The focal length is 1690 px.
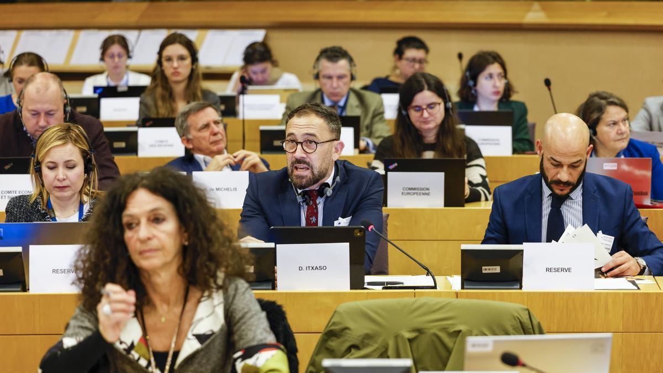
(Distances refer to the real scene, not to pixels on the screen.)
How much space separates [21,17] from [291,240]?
39.8ft

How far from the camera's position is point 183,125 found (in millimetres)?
9501

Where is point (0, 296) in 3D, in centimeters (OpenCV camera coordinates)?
(-114, 38, 584)

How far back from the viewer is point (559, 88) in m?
16.8

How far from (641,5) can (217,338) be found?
12.4m

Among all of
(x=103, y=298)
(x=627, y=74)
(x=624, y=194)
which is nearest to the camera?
(x=103, y=298)

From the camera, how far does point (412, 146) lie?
9.49 m

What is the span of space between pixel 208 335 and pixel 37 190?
278 centimetres

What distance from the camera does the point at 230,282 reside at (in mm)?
4509

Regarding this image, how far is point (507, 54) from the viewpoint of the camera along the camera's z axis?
1661 cm

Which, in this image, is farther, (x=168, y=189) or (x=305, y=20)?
(x=305, y=20)

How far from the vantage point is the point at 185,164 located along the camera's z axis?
938 centimetres

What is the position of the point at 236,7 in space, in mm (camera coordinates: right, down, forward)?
(-960, -1804, 17036)

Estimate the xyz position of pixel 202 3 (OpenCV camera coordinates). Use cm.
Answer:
(-131, -185, 1713)

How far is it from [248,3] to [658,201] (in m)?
8.67

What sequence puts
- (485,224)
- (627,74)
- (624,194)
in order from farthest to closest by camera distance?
(627,74) → (485,224) → (624,194)

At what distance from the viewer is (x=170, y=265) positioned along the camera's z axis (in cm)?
442

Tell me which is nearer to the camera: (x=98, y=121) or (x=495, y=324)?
(x=495, y=324)

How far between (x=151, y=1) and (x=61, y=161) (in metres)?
10.6

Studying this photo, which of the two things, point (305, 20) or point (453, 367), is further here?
point (305, 20)

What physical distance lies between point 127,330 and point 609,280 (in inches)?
91.4

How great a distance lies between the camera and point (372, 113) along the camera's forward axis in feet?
40.1

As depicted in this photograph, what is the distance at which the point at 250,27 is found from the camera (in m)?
17.1
